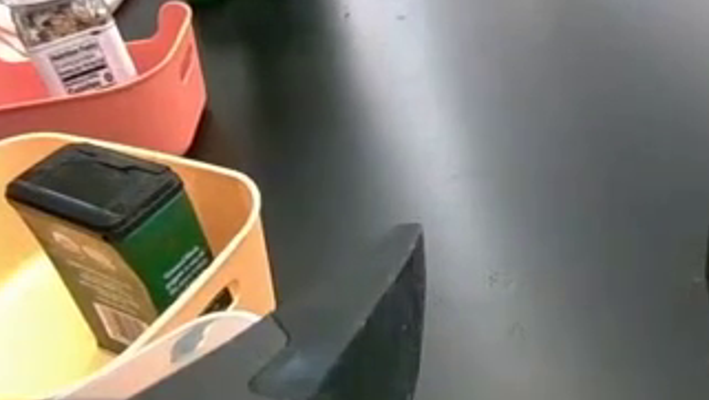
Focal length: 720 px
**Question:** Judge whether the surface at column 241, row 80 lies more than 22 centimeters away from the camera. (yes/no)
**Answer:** Yes.

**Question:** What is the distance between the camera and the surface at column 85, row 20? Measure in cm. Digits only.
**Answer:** 40.3

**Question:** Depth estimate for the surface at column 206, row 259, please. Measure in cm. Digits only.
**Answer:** 28.6

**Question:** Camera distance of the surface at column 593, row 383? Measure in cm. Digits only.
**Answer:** 26.3

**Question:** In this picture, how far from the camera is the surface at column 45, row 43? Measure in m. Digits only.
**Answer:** 0.400

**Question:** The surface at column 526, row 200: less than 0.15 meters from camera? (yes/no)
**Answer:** No.

